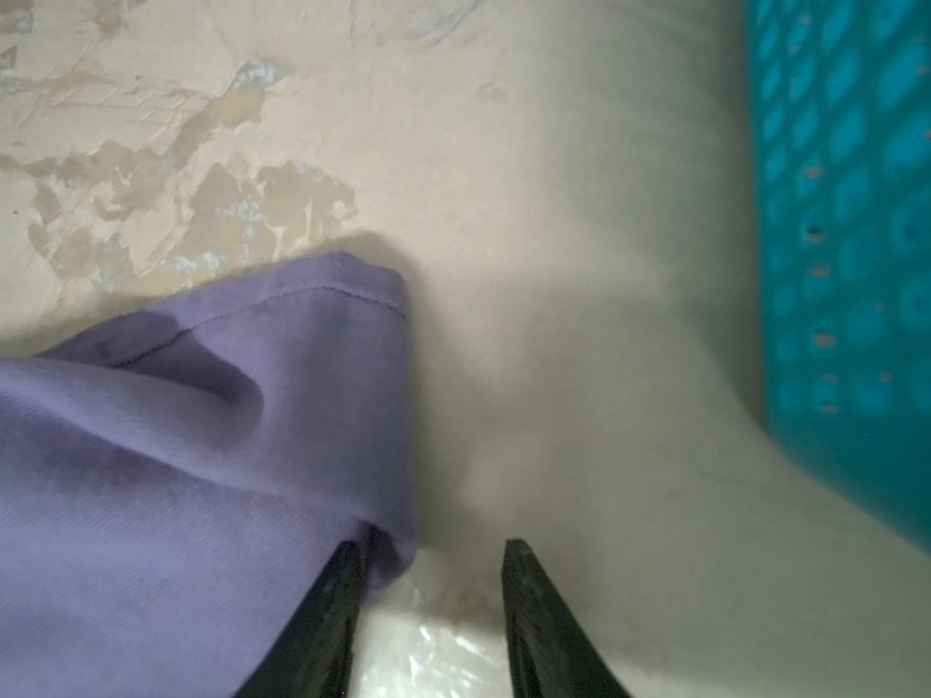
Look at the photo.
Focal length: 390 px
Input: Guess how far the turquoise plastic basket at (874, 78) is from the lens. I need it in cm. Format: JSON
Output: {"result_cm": 6.4}
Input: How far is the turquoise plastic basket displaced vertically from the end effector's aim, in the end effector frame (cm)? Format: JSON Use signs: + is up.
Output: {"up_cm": 9.6}
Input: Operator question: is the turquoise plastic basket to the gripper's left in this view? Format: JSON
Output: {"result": false}
